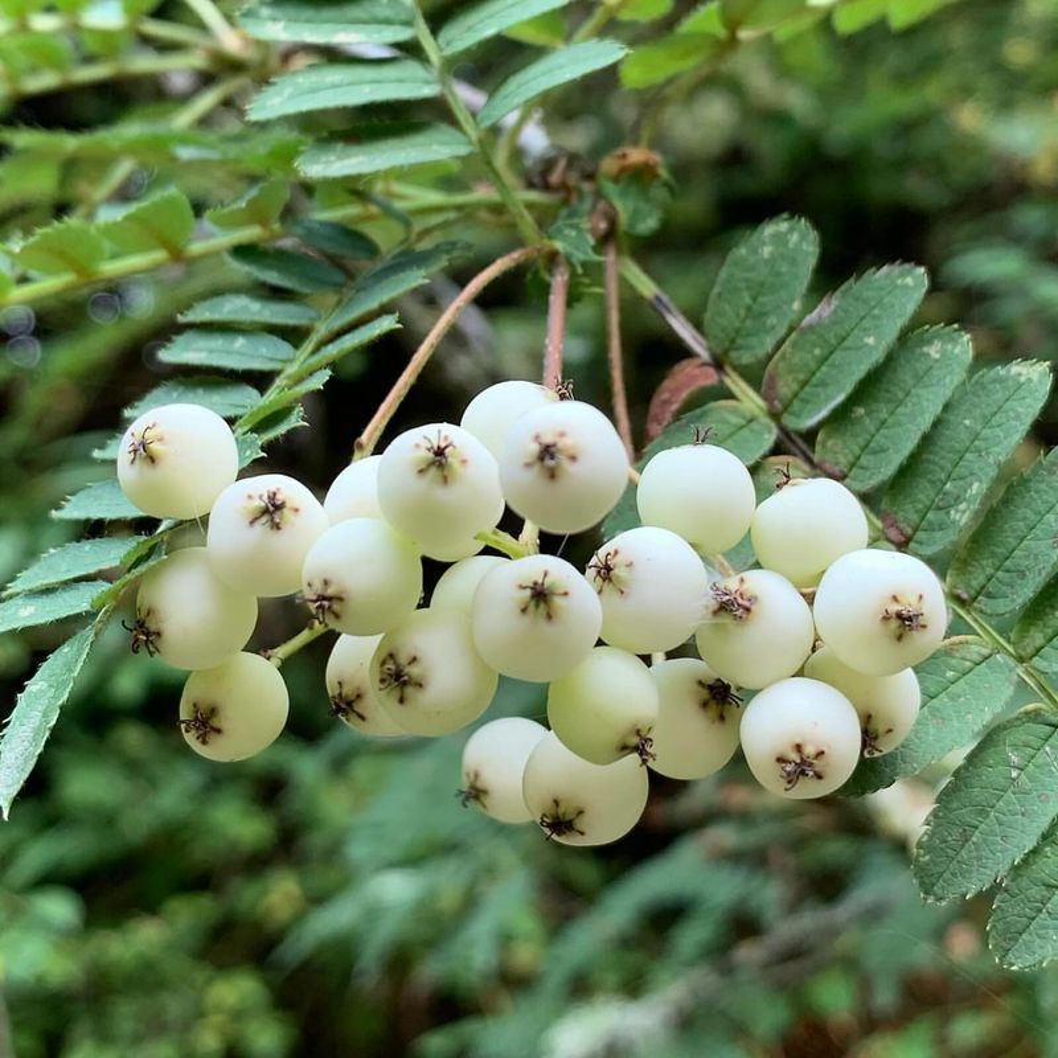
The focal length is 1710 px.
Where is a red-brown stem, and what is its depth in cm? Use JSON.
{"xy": [616, 345], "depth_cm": 14.8}
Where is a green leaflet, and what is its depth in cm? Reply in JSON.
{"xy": [963, 456], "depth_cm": 13.2}
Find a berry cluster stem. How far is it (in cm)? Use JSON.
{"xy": [433, 344], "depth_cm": 12.6}
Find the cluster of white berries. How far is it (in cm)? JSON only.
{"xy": [541, 607], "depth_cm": 10.9}
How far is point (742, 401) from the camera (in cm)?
14.5
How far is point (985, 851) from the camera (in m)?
0.119
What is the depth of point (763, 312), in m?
0.147
